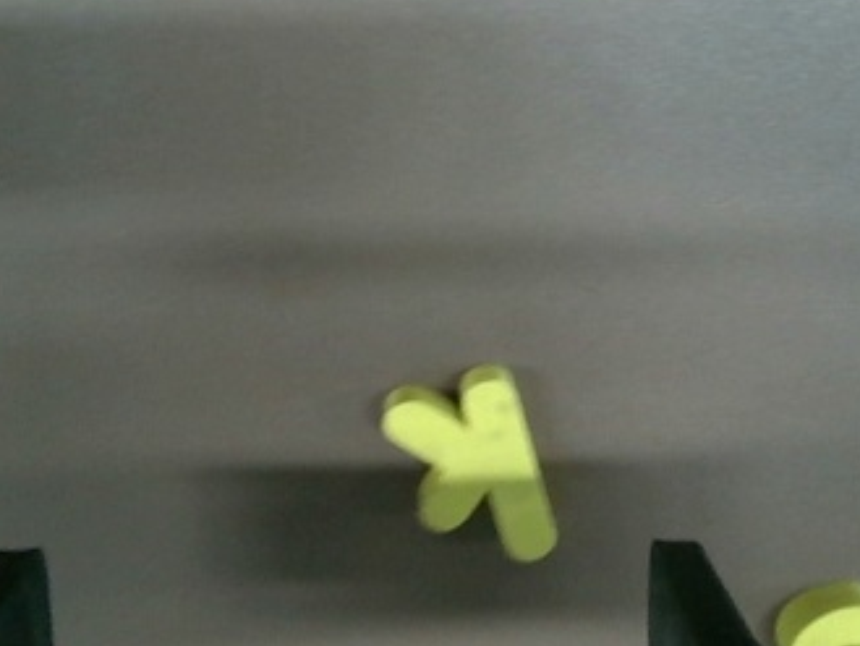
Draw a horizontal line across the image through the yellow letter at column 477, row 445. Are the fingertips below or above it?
Below

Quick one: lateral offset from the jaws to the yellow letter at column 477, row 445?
Right: 2.0 centimetres

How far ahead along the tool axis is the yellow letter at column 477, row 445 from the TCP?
0.8 centimetres

